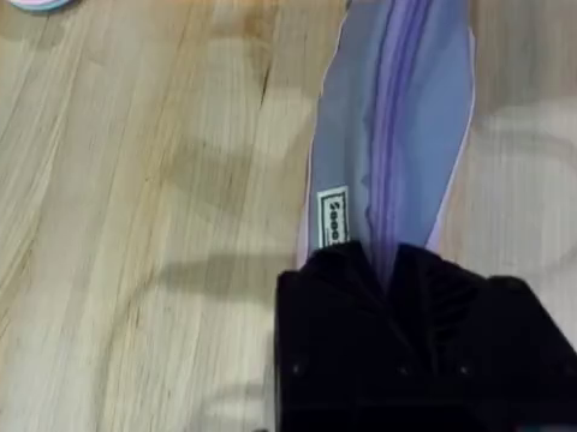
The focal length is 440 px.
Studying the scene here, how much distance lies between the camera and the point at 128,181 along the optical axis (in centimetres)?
29.1

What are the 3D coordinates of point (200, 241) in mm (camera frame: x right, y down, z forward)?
(-57, 17, 280)

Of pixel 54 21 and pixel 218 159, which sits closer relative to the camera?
pixel 218 159

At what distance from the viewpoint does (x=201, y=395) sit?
26.1 cm

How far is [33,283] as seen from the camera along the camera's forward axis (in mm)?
280

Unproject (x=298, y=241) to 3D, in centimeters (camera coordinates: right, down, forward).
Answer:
(0.6, 1.6, 27.8)

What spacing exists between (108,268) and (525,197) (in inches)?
10.51

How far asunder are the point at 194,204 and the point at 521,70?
0.757 ft

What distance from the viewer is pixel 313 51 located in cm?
30.3

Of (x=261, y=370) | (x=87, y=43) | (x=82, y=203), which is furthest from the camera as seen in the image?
(x=87, y=43)

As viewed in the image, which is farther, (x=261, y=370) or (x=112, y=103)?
(x=112, y=103)

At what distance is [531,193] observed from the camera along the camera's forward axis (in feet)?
0.910

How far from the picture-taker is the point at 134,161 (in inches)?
11.56

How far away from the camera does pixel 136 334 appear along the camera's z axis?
270 millimetres

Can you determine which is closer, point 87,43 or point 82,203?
point 82,203

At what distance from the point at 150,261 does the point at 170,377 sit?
0.073 meters

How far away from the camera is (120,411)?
261 mm

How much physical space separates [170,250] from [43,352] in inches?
4.03

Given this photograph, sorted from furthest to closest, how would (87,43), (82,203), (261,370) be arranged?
(87,43) > (82,203) > (261,370)

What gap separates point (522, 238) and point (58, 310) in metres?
0.294

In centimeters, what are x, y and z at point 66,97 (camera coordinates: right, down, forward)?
(-15.8, -8.4, 30.6)

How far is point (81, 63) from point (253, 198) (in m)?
0.163

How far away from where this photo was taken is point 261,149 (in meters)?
0.291
